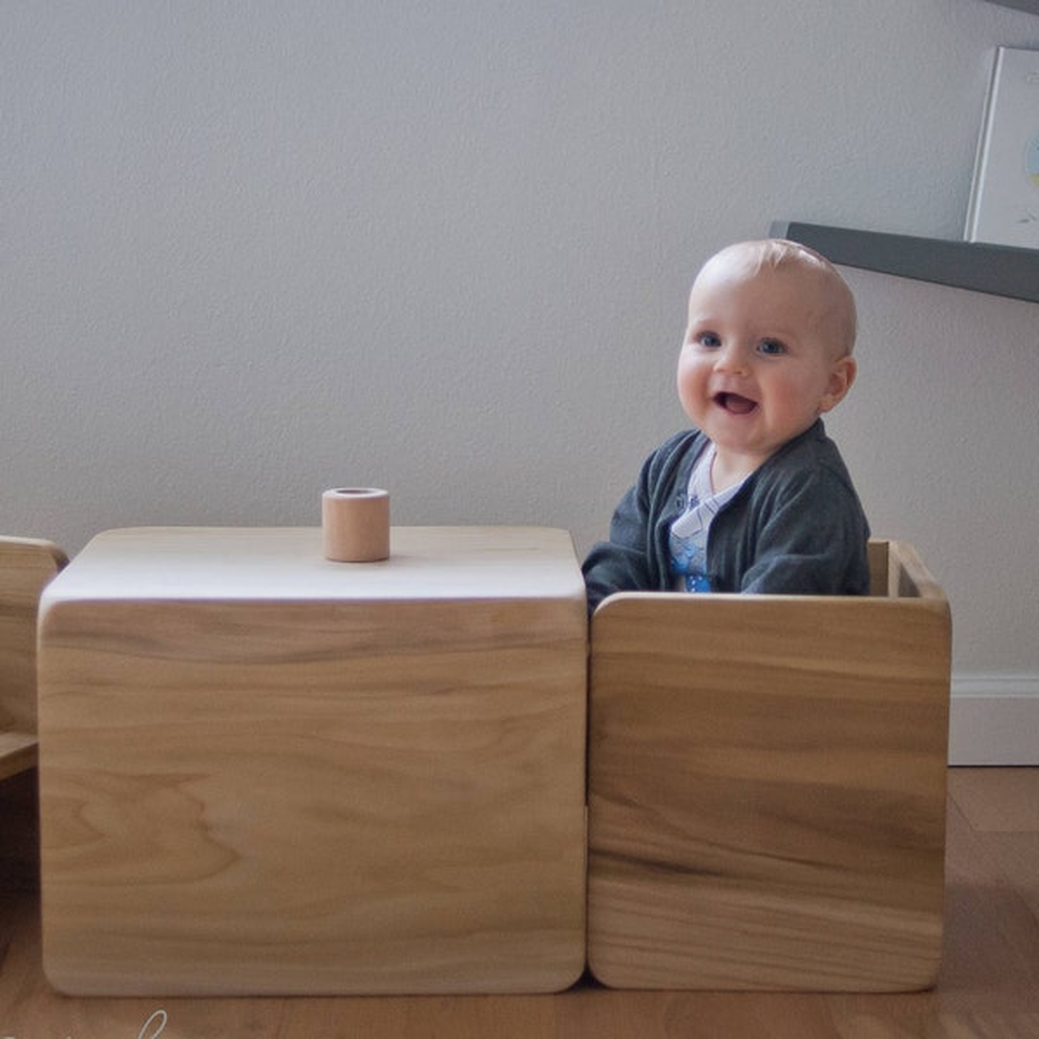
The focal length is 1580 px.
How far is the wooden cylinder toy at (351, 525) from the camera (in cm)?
123.0
